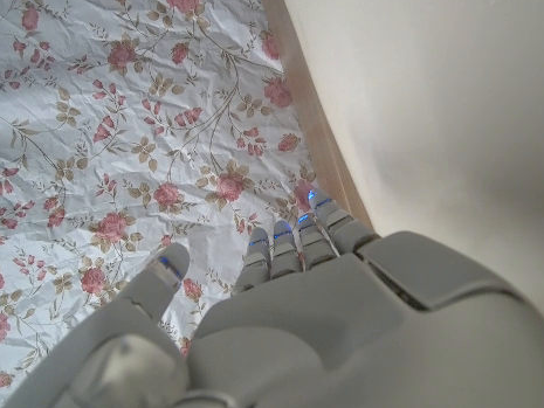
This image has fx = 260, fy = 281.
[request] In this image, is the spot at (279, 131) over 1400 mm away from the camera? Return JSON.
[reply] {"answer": false}
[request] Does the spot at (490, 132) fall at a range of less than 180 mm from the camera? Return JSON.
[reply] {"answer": true}
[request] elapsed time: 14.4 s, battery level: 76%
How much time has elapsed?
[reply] The elapsed time is 14.4 s.
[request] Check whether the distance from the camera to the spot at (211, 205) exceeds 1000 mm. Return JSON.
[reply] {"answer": false}
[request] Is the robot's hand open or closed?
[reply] The hand is open, with its fingers extended and its thumb held apart from them.
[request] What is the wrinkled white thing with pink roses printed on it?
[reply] It is a floral-patterned sheet or covering, like a tablecloth.
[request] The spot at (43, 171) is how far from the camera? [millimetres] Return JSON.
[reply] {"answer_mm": 531}
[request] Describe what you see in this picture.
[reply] A grey robotic hand with small blue lights near its fingertips reaches over a wrinkled white covering printed with pink flowers, next to a light brown edge and a plain pale surface.
